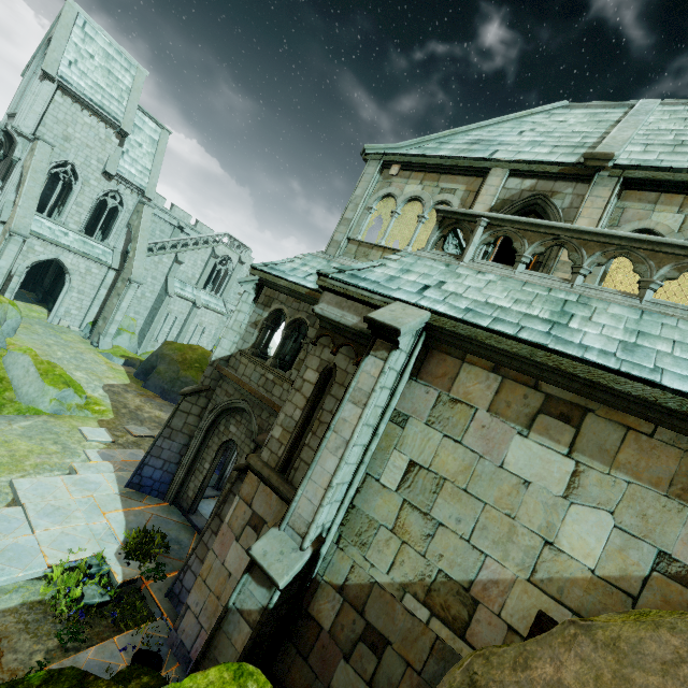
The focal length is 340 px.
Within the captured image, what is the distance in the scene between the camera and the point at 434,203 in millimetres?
10664

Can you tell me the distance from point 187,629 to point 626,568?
8003 mm

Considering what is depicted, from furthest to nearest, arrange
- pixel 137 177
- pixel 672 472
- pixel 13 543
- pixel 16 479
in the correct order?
pixel 137 177 → pixel 16 479 → pixel 13 543 → pixel 672 472

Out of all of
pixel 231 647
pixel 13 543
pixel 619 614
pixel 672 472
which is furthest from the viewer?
pixel 13 543

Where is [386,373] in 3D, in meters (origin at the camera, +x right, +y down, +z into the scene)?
(0.70, 0.49, 5.66)

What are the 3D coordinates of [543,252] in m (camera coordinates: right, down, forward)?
(3.80, -1.75, 6.55)

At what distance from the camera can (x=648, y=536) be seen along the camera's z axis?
4.21 m

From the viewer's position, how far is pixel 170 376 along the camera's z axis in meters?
22.5

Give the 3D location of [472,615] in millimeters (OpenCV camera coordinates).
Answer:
(1819, 3844, 4871)

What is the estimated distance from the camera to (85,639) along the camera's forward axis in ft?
22.2

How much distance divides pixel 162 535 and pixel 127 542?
0.96 meters

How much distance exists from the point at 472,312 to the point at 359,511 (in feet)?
13.0

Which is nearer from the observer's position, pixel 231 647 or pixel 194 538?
pixel 231 647

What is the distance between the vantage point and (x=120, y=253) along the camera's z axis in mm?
28656

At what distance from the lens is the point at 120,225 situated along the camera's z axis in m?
28.3

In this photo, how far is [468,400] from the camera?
5633 mm

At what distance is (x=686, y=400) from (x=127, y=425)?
19.1m

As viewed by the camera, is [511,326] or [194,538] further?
[194,538]

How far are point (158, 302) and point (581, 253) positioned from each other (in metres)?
34.4

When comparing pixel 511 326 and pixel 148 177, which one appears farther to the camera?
pixel 148 177

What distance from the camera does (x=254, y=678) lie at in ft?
9.42

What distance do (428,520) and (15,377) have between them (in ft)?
59.1

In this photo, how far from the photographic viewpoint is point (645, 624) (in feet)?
9.52
